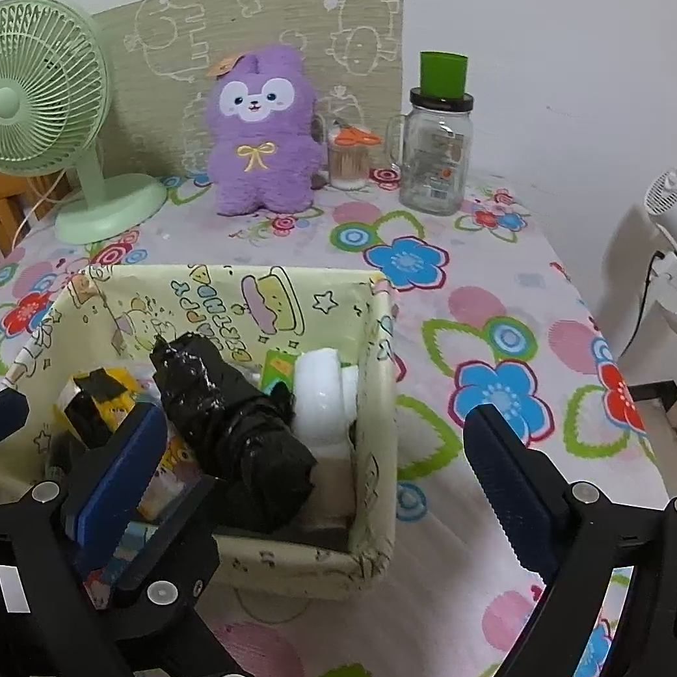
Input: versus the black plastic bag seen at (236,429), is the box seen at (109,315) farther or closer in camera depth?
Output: farther
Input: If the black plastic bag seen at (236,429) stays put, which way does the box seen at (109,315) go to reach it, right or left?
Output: right
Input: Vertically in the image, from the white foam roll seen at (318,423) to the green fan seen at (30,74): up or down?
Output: up
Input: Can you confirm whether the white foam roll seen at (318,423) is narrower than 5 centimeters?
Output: yes
